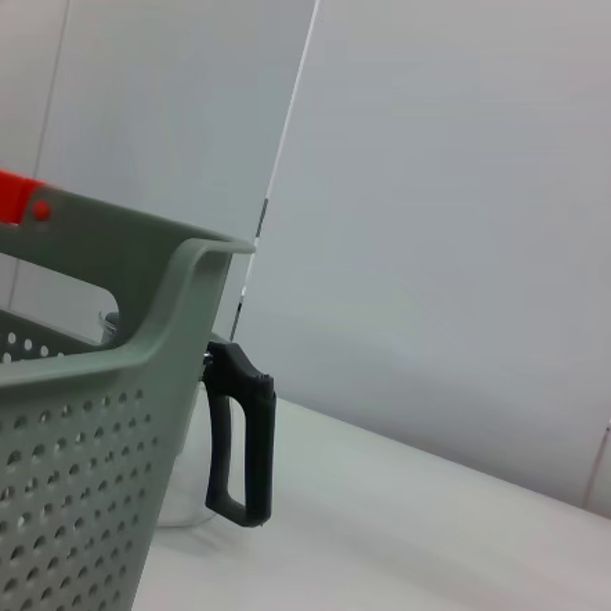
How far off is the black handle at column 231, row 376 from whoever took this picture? 49.1 cm
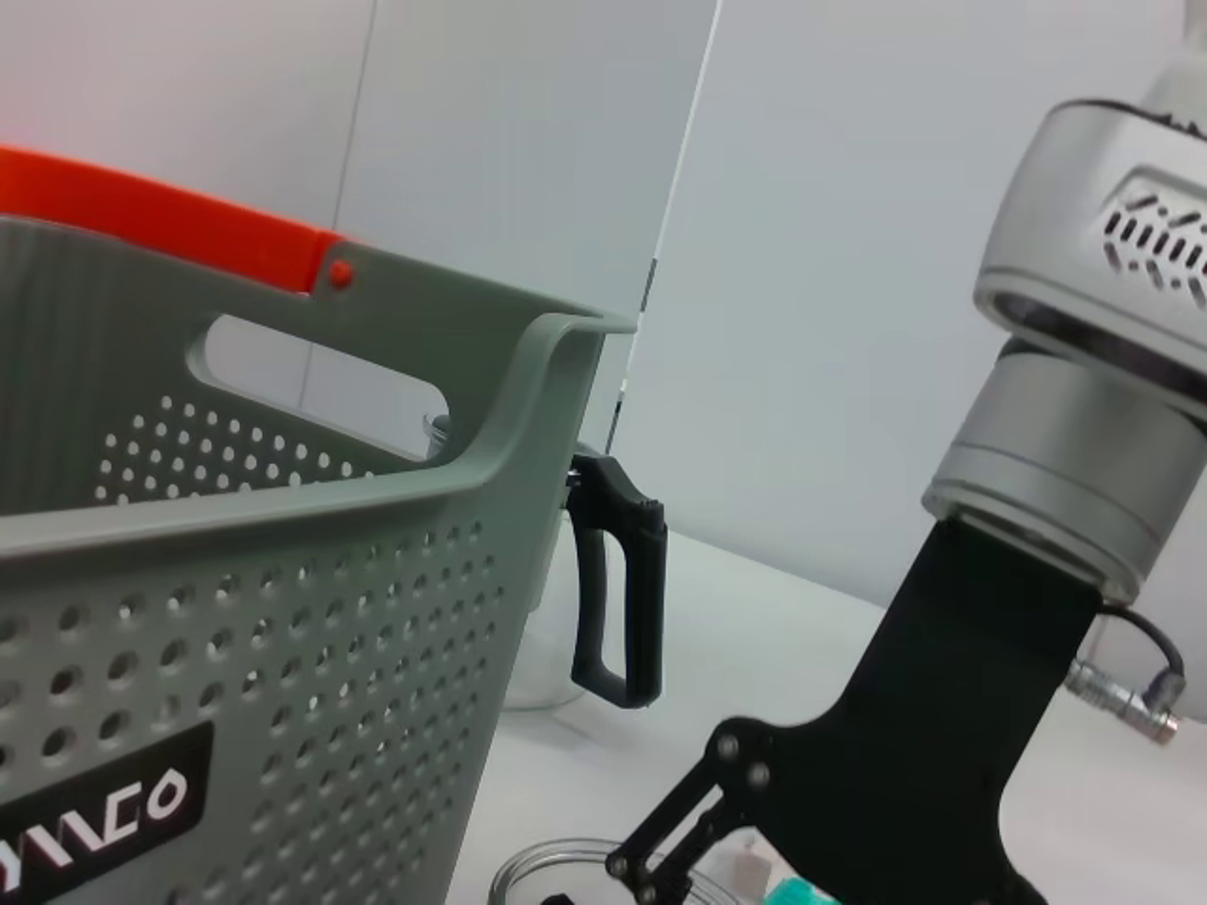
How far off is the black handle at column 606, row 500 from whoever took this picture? 48.9 cm
